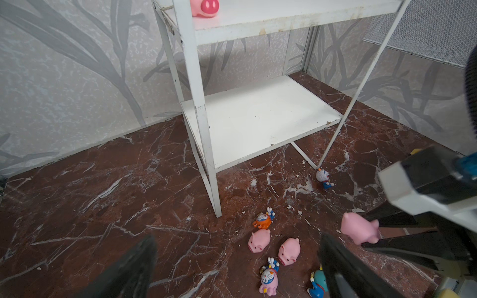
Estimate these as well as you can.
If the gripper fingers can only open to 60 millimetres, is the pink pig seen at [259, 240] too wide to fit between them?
no
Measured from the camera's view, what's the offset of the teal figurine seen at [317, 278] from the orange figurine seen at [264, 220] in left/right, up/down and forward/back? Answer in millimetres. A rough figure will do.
right by 82 millimetres; down by 70 millimetres; back by 57 millimetres
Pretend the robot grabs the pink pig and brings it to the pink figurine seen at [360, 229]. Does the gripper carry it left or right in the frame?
right
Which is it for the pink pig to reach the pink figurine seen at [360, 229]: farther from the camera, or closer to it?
closer
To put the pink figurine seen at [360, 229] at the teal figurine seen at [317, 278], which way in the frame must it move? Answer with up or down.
down
